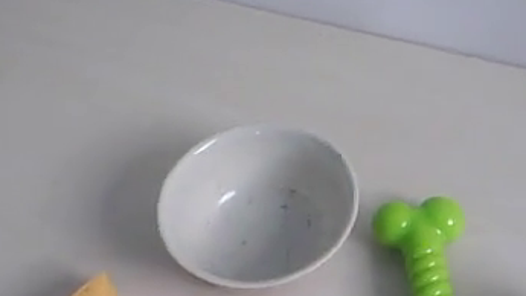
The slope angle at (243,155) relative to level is 67°.
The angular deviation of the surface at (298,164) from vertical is 24°.
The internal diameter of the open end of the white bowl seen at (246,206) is 115 millimeters.
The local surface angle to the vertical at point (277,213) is 82°.
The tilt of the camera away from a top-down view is 41°.
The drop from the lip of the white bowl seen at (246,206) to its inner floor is 46 millimeters.
